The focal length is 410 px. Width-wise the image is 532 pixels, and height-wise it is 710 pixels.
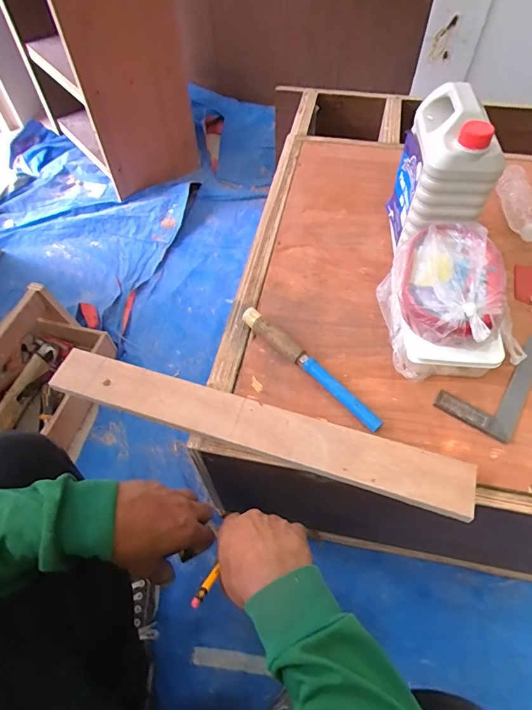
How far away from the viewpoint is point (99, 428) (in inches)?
36.10

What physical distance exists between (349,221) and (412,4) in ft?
3.346

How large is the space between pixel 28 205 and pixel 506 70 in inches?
66.38

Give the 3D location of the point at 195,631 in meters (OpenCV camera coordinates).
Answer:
(-0.122, 0.477, 0.708)

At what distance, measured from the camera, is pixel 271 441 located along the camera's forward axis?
52.9 cm

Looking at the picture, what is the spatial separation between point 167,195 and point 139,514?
3.749ft

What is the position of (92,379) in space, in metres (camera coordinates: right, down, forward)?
(-0.242, 0.034, 0.572)

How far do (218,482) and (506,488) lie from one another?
1.260 feet

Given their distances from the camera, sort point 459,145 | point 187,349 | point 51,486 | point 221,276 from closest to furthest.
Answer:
point 51,486
point 459,145
point 187,349
point 221,276

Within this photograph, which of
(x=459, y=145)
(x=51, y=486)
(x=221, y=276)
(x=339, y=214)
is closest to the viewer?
(x=51, y=486)

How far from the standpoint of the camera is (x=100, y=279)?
114.1cm

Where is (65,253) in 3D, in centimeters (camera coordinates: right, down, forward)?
(-60.6, -30.8, 124.0)

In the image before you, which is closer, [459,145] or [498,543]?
[459,145]

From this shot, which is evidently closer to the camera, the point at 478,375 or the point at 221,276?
the point at 478,375

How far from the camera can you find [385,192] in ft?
2.719

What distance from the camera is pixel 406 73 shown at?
56.95 inches

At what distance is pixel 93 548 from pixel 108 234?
1107 mm

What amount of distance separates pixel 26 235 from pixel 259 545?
126.2 cm

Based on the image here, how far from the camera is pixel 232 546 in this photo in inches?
15.17

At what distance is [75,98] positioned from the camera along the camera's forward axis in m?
1.532

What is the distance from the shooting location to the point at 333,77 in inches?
58.52

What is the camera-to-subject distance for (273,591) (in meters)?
0.328

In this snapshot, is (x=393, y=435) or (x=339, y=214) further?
(x=339, y=214)
